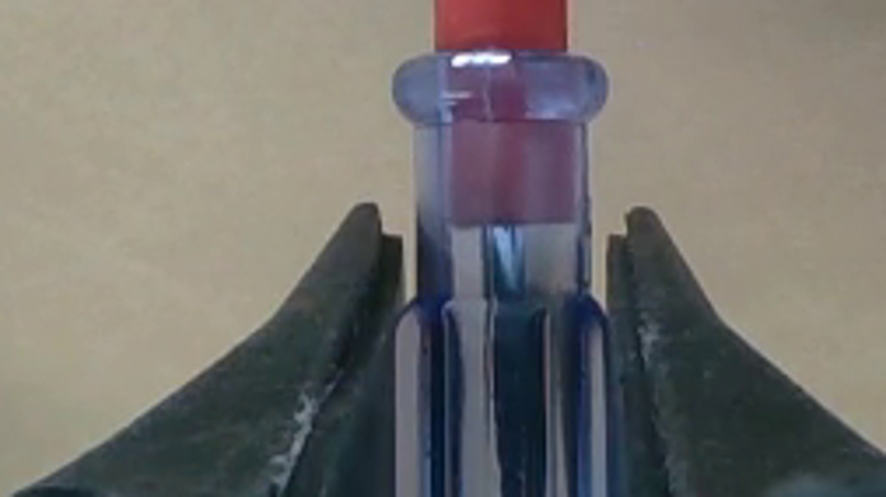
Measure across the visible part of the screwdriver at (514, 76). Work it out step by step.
Physical span ≈ 2.1 cm
Edges: (397, 76), (604, 76)
Span in the image = 604 − 397 = 207 px
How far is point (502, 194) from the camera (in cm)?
13.2
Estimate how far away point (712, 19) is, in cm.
20.5
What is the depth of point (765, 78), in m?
0.207
